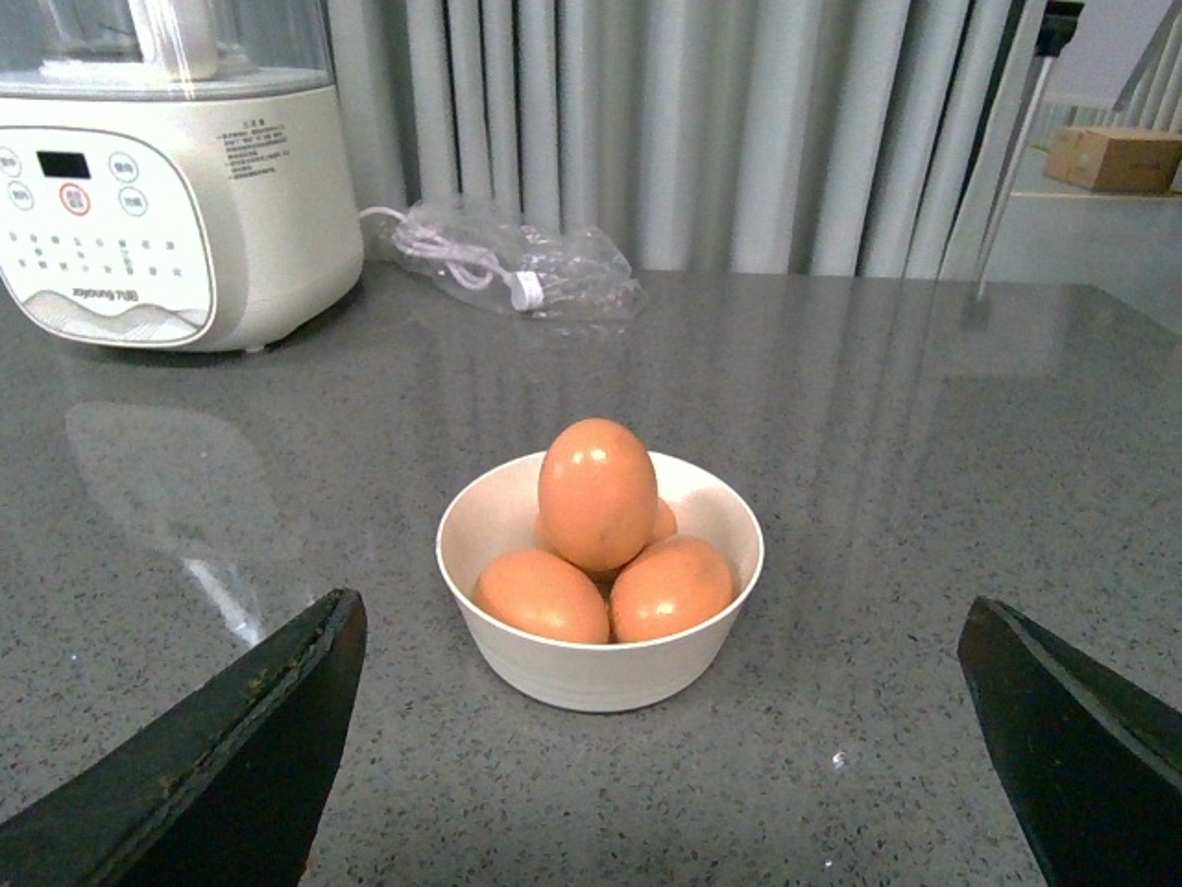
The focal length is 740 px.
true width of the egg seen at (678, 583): 4.5 centimetres
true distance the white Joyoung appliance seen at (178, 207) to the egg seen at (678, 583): 37.8 centimetres
